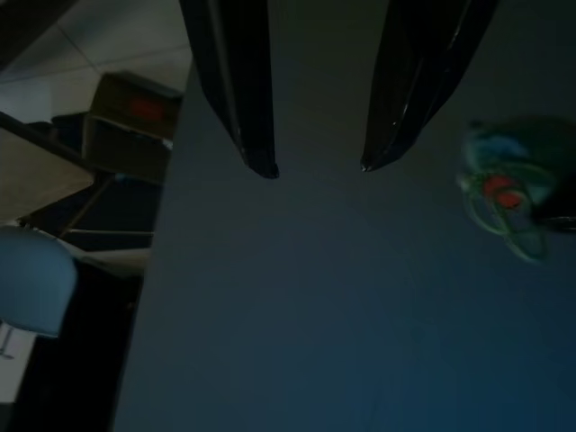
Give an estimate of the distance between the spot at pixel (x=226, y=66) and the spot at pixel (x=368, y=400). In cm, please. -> 33.1 centimetres
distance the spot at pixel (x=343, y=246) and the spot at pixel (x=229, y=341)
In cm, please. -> 16.0 centimetres
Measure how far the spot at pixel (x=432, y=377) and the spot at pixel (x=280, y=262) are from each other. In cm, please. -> 18.8 centimetres
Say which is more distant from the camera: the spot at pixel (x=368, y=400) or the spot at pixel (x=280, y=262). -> The spot at pixel (x=280, y=262)
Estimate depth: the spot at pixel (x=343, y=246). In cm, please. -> 39.8 centimetres
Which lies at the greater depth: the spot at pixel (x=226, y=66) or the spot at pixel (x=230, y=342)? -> The spot at pixel (x=230, y=342)
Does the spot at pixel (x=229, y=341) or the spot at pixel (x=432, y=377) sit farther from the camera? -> The spot at pixel (x=229, y=341)
